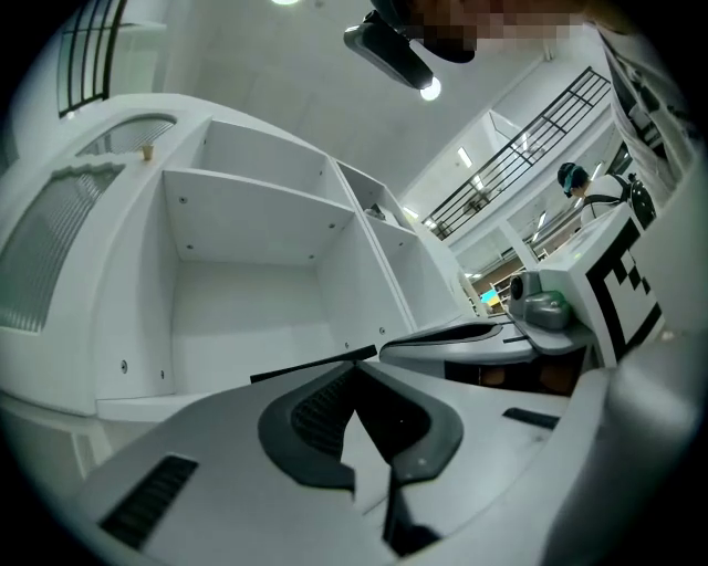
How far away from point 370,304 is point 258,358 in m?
0.275

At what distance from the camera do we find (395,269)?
65.2 cm

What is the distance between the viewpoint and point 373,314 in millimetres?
341

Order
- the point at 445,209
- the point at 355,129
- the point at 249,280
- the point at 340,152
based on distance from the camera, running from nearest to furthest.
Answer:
the point at 249,280 < the point at 355,129 < the point at 340,152 < the point at 445,209

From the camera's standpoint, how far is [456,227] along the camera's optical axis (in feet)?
13.093

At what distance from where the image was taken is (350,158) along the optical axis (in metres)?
3.543

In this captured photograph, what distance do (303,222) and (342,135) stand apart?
4.107m

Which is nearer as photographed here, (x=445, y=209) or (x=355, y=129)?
(x=355, y=129)

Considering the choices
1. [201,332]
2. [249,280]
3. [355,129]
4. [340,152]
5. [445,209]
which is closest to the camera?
[201,332]

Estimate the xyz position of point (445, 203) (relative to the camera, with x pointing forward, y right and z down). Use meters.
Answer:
(3.919, 2.425, -2.101)

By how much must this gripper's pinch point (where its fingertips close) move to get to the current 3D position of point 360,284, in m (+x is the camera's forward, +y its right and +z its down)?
(0.265, 0.005, -0.048)

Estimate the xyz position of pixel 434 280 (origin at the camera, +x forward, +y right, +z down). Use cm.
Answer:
(52.8, 26.6, -0.7)

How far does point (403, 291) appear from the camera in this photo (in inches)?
24.41

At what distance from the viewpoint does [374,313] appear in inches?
13.30

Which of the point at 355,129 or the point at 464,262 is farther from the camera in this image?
the point at 464,262

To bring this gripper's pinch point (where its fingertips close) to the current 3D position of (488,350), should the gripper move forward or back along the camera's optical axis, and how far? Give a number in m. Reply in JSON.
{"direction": "back", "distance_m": 0.040}

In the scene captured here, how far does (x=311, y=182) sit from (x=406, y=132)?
14.323 feet

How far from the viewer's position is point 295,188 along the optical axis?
58.1 centimetres

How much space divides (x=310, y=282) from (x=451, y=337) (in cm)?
44.2

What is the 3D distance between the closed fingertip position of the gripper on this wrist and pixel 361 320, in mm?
261

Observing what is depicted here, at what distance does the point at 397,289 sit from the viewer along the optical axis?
0.321m

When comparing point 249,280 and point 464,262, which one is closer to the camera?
point 249,280

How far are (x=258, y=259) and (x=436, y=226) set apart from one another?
16.033 feet

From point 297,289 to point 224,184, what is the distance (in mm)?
319

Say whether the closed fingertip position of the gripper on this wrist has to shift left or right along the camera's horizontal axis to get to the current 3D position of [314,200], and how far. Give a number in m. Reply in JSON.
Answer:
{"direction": "left", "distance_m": 0.091}

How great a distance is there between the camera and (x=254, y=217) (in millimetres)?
304

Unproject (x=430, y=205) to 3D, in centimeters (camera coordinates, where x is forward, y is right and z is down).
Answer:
(419.1, 212.9, -216.0)
